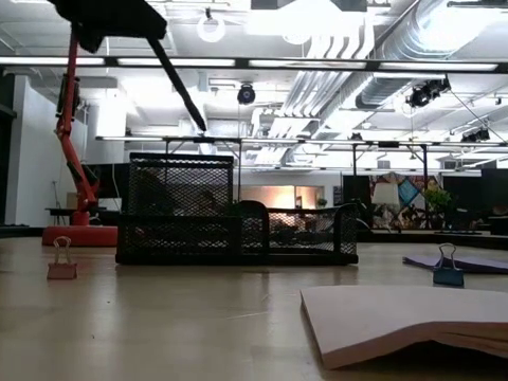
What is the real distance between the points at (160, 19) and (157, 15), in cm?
0.5
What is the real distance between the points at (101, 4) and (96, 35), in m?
0.055
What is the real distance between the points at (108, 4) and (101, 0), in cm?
0.7
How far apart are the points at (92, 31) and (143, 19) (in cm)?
6.2
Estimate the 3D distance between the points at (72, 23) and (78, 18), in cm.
3.2
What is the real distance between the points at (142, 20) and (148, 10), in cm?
1.3
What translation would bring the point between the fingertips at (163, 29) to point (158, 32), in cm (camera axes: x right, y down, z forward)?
-0.6, 0.2, 0.3
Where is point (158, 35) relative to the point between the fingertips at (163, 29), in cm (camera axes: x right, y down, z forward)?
-0.6, 0.5, 0.4
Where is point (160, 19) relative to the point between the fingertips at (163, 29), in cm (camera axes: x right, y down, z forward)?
-0.1, -0.5, -1.0
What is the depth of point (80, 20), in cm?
36.3
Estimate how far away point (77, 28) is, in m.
0.384
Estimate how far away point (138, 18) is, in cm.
33.1
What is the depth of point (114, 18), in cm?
32.6
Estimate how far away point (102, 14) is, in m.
0.319
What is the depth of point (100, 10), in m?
0.313
